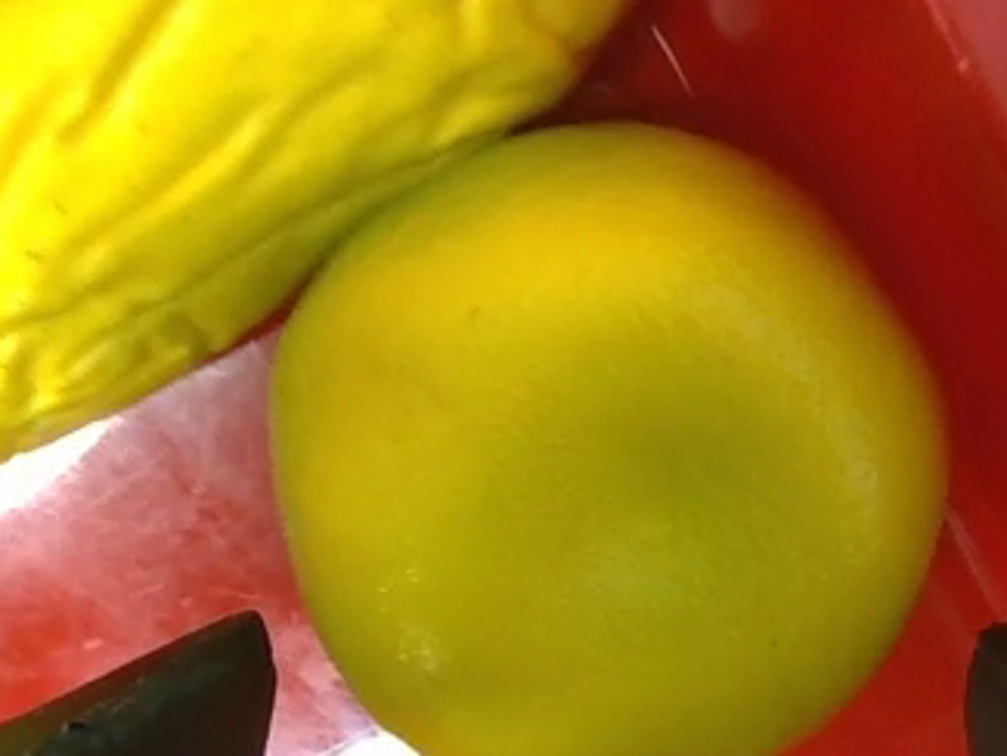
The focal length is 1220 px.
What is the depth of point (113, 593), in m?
0.170
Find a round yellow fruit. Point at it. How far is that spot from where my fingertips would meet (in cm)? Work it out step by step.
Where the fingertips would meet: at (609, 653), depth ≈ 14.9 cm
Round yellow fruit: at (611, 444), depth ≈ 11.3 cm
Forward = object depth − fingertip depth = 11.3 − 14.9 = -3.6 cm
Right of the fingertips ≈ 0.1 cm
Down from the fingertips ≈ -2.4 cm
Distance = √(forward² + right² + down²) = √((-3.6)² + 0.1² + (-2.4)²) = 4.3 cm
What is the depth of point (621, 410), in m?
0.113
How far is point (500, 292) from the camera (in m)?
0.114
